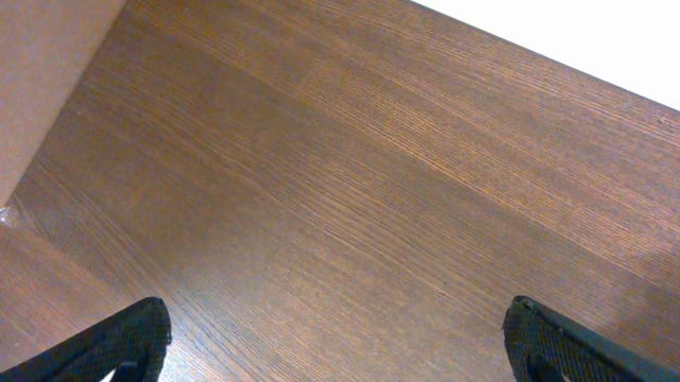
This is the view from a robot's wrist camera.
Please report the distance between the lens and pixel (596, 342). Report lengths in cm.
6.7

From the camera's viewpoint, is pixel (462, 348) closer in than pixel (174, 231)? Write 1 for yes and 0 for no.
1

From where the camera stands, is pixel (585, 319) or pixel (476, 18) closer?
pixel (585, 319)

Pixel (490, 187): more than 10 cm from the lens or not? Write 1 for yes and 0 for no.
1

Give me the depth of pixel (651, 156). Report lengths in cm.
30.7

